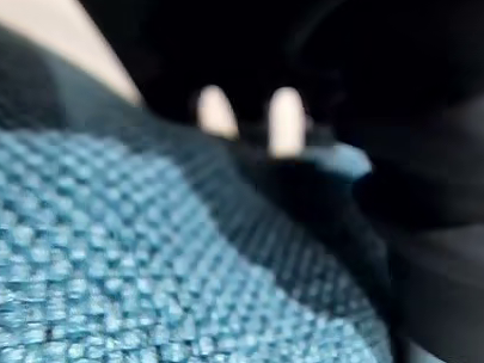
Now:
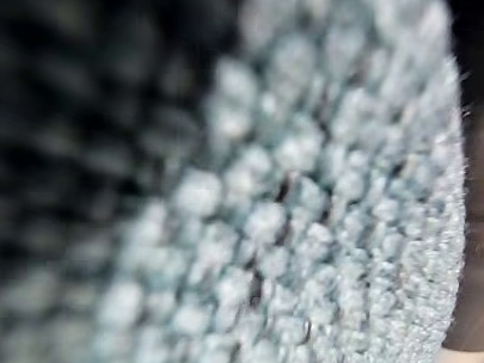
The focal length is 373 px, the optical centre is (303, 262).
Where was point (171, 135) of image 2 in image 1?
moved
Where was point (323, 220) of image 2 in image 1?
moved
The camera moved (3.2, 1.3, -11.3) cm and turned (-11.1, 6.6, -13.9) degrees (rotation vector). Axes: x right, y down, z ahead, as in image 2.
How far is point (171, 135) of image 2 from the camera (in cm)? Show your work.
In image 1: it moved, so can't triangulate
Depth by eye: about 3.4 cm
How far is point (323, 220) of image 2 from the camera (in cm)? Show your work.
In image 1: it moved, so can't triangulate
Depth by eye: about 4.8 cm
